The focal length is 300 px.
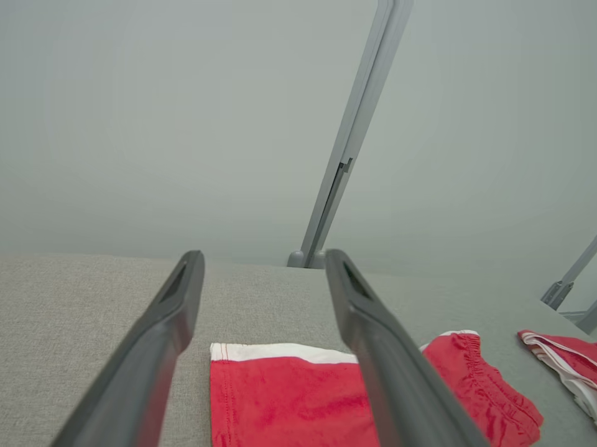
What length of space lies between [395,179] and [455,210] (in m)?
0.23

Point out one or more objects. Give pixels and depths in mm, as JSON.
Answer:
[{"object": "shorts", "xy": [284, 403], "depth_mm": 254}]

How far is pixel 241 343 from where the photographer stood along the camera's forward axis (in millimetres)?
320

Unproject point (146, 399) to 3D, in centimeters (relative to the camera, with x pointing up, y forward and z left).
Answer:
(-3.6, 5.7, 3.0)

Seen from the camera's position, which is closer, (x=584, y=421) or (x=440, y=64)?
(x=584, y=421)

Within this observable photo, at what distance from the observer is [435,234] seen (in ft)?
3.01

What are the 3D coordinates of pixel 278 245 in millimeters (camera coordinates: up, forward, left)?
(-57, 784, 53)

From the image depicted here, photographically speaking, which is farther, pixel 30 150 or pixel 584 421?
pixel 30 150

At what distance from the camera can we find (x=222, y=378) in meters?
0.26

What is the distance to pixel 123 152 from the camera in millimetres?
578

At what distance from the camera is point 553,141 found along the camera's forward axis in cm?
85.5

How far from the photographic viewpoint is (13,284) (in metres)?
0.32

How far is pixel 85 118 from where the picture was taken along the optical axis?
53.2 cm

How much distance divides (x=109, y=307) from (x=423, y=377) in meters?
0.35

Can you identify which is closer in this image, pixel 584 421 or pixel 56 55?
pixel 584 421

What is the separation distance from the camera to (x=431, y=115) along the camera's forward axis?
2.408ft

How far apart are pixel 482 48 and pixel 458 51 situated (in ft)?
0.20

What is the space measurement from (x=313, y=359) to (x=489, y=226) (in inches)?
34.18
